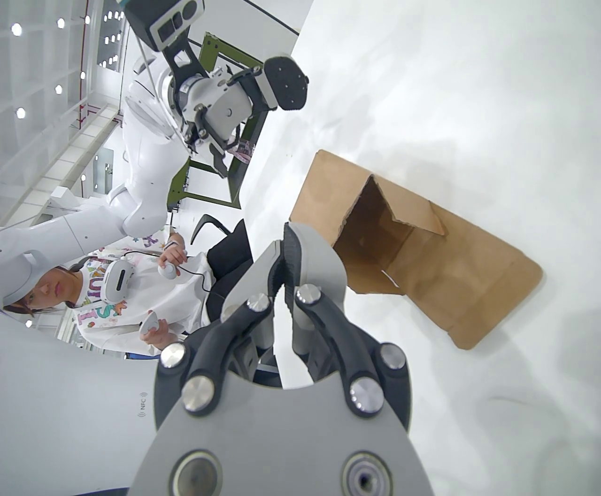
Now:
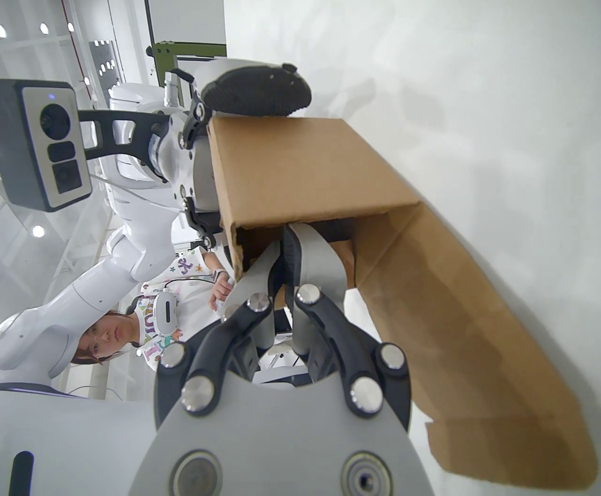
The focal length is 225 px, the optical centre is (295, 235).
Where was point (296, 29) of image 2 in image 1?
[365, 112]
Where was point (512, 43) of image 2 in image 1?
[473, 181]
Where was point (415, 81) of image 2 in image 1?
[431, 177]
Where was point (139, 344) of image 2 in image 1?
[74, 305]
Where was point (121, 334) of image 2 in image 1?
[62, 290]
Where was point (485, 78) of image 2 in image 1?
[459, 189]
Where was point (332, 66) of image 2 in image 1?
[386, 147]
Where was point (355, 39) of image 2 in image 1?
[406, 142]
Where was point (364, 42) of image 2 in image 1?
[410, 147]
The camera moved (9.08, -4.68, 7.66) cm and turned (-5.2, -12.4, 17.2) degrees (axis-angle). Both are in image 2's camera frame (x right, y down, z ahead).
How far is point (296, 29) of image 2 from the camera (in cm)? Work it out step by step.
In image 1: (365, 112)
Lens distortion: too large to triangulate
Depth by eye: about 16.8 cm
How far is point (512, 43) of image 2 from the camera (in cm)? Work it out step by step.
In image 1: (473, 181)
Lens distortion: too large to triangulate
Depth by eye: about 5.6 cm
